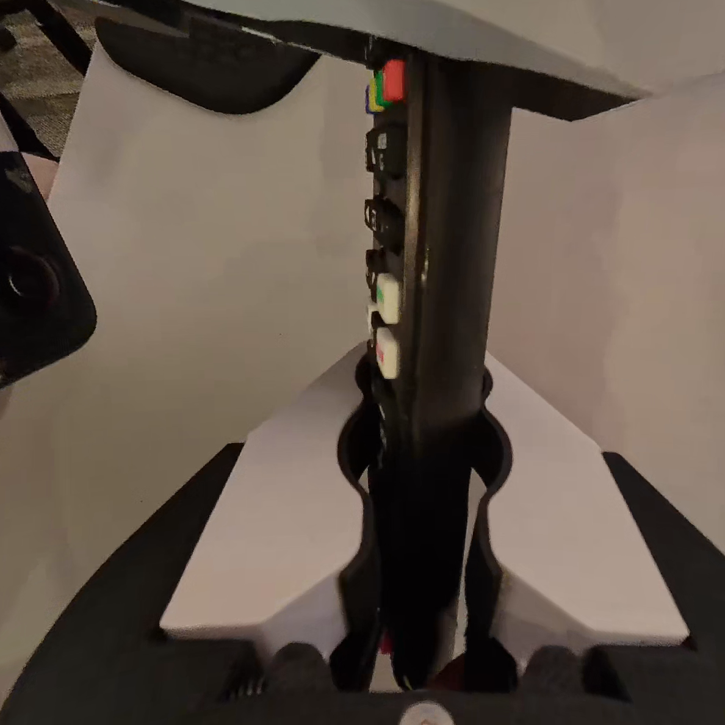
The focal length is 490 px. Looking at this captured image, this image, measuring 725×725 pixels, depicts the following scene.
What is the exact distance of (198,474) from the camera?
3.53 inches

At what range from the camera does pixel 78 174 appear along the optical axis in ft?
1.30

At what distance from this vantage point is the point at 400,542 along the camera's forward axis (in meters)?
0.09

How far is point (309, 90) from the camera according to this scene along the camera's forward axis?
1.218 feet

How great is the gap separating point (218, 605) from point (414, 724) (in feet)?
0.10

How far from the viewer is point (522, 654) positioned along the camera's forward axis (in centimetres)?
6.8

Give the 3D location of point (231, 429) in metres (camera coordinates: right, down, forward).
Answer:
(-0.072, 0.041, 0.291)

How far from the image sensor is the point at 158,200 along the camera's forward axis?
1.207 ft

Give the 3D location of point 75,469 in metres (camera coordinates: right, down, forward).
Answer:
(-0.163, 0.065, 0.307)

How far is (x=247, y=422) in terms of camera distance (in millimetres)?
290

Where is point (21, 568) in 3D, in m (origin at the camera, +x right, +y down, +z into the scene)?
(-0.185, 0.117, 0.292)

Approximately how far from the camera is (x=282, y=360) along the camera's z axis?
299 mm

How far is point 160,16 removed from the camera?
10.3 cm
